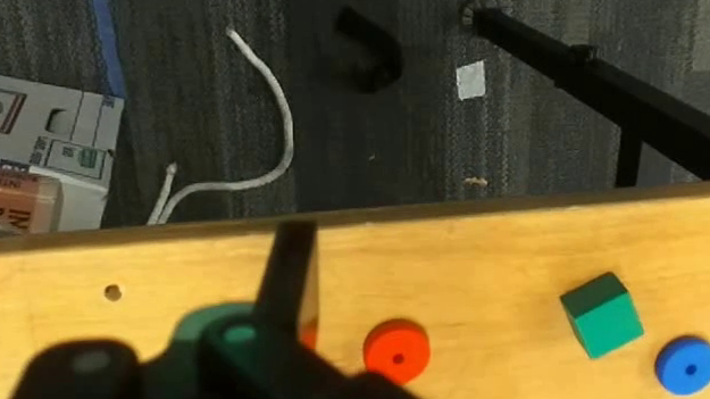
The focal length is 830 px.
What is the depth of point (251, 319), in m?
0.12
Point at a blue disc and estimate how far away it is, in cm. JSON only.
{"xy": [686, 365], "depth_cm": 50.1}
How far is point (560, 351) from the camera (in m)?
0.49
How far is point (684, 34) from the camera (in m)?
1.47
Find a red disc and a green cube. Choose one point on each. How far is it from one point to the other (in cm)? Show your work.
Red disc: at (395, 349), depth ≈ 45.5 cm
Green cube: at (603, 316), depth ≈ 45.9 cm
Offset across the image ≈ 11.6 cm
Depth offset = 45.9 − 45.5 = 0.4 cm
Straight-line distance = √(offset across the image² + depth offset²) = √(11.6² + 0.4²) = 11.6 cm
